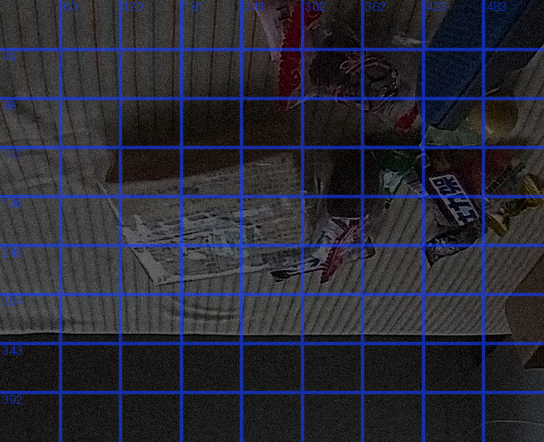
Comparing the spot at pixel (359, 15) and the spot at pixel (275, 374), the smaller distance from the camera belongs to the spot at pixel (359, 15).
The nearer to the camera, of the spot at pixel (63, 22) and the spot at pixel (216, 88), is the spot at pixel (63, 22).
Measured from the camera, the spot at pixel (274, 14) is 22.6 cm away.
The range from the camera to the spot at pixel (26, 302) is 38.6 cm.
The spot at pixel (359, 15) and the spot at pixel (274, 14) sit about 4.2 cm from each other.
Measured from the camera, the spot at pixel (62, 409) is 72.5 cm away.
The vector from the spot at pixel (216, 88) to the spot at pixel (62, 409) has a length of 65.6 cm.
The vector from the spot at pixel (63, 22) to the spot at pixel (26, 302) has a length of 25.3 cm.
